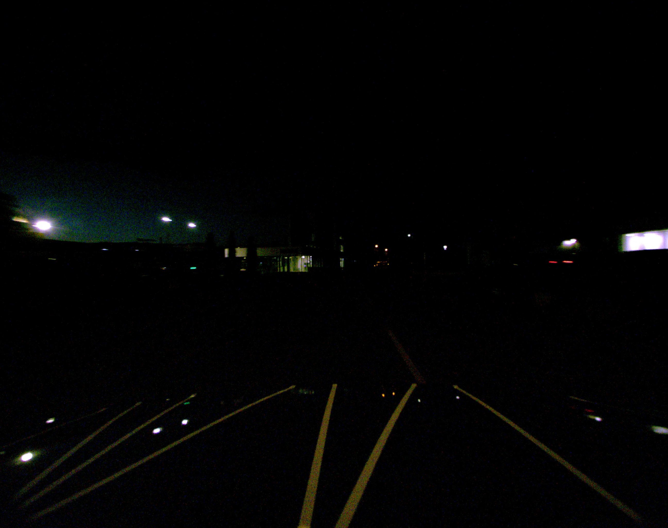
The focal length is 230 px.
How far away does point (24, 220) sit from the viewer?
52.2 ft

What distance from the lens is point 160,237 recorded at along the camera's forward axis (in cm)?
6387

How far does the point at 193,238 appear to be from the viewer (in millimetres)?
35759

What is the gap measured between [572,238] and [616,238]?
791 inches

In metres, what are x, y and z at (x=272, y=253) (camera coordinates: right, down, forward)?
(-11.60, -2.36, 43.07)

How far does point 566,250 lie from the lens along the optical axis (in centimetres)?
3214

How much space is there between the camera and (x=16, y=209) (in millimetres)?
16080

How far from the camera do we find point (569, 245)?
105ft

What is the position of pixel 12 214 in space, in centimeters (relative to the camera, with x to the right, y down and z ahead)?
(-2114, -338, 1535)

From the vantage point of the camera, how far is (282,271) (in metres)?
45.3

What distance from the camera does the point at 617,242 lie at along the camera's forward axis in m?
23.0

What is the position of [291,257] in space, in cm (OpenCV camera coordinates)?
(-883, -188, 4706)

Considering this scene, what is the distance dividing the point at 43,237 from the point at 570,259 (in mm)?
67233

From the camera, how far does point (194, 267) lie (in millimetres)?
21171
